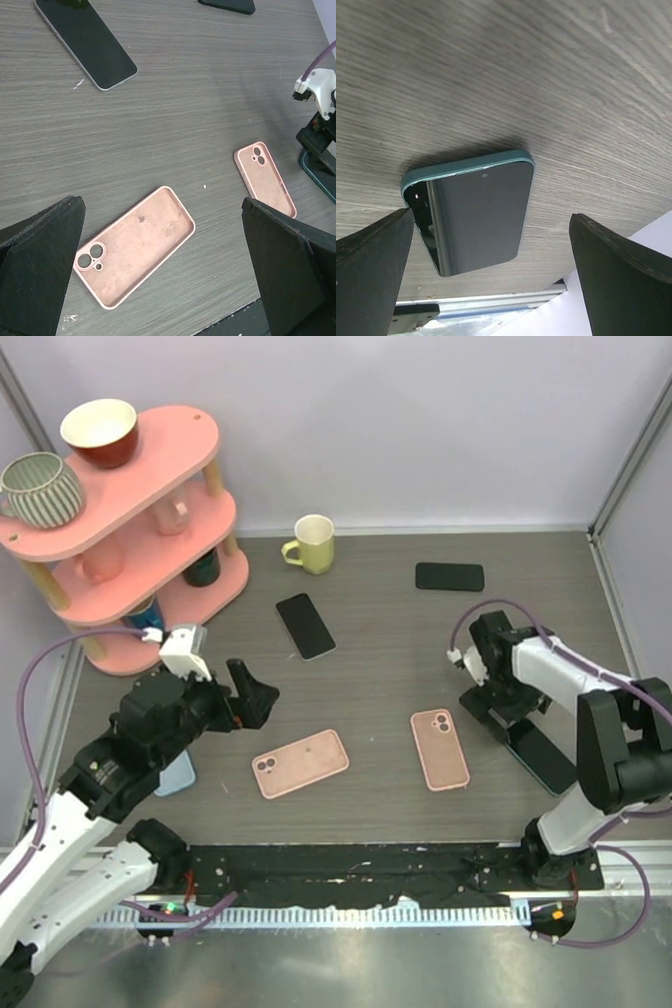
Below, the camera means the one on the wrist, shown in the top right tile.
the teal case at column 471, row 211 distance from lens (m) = 0.18
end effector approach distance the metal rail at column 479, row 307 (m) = 0.04
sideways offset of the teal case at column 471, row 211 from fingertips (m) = 0.01 left
